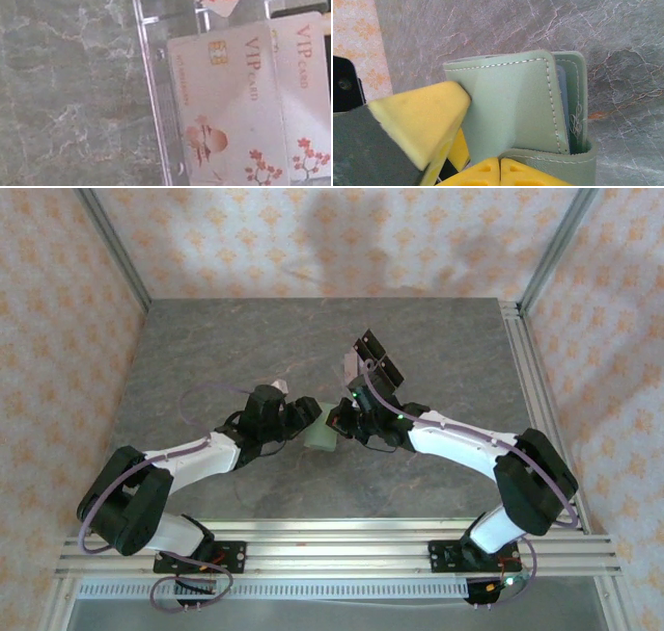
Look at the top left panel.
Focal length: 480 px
What's your best estimate of how long the credit cards seen at <289, 75> is? Report lengths in inches. Digits only. -> 3.4
Quick check: width of the credit cards seen at <289, 75>? Report lengths in inches. Digits only. -> 1.0
Estimate depth: the credit cards seen at <289, 75>. Report lengths in inches. Digits only. -> 9.5
